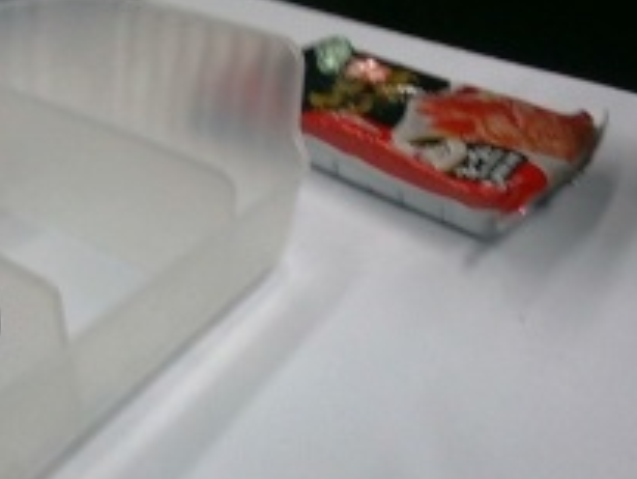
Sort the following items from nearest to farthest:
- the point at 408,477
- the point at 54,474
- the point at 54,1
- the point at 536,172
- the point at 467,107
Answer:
1. the point at 54,474
2. the point at 408,477
3. the point at 54,1
4. the point at 536,172
5. the point at 467,107

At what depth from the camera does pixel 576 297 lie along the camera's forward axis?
30.8 cm

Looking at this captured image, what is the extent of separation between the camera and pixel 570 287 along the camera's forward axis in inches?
12.32

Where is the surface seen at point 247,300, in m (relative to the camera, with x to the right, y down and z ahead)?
(-0.029, 0.024, 0.273)

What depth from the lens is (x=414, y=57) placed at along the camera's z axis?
1.797 ft

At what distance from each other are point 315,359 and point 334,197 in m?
0.12

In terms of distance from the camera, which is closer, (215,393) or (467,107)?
(215,393)

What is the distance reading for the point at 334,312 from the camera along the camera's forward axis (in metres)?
0.28

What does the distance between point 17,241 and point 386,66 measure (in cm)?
27.4

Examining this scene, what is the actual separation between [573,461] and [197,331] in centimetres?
13.3

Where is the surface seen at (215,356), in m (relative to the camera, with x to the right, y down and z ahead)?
(-0.038, 0.042, 0.247)

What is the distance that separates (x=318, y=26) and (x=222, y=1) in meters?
0.10

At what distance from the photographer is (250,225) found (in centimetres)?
24.2

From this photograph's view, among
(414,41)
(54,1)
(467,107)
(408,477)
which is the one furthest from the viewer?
(414,41)

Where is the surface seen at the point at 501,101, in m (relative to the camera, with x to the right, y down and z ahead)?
(0.101, -0.078, 0.382)

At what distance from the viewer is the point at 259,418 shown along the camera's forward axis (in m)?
0.23

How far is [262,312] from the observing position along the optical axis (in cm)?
26.9

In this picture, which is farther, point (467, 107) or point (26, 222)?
point (467, 107)

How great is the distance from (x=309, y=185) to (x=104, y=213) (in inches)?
4.77

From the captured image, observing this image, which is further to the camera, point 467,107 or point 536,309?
point 467,107

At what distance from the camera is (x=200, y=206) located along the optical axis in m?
0.24

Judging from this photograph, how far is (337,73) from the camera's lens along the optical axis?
440 millimetres

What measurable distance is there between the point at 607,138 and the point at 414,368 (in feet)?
0.92
